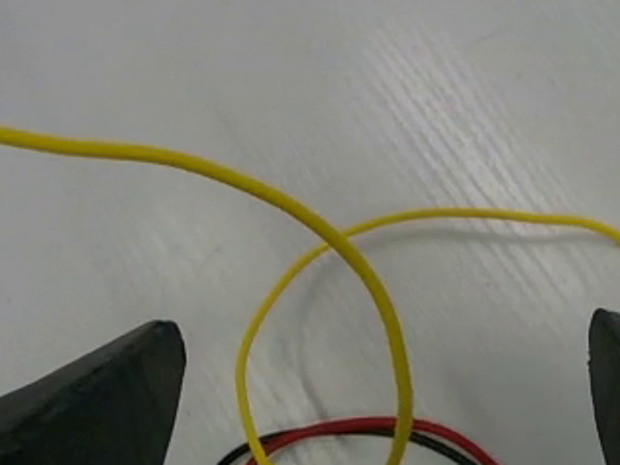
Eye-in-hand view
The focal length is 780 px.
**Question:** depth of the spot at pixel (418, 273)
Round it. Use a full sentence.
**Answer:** The z-distance from the camera to the spot at pixel (418, 273) is 10 in.

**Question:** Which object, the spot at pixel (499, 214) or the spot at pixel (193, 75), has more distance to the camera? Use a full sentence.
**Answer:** Of the spot at pixel (499, 214) and the spot at pixel (193, 75), the more remote from the camera is the spot at pixel (193, 75).

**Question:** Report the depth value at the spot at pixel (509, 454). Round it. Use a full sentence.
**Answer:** The range from the camera to the spot at pixel (509, 454) is 9 in.

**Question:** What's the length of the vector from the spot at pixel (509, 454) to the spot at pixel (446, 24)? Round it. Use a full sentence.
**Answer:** In the real scene, the spot at pixel (509, 454) and the spot at pixel (446, 24) are separated by 6 in, point to point.

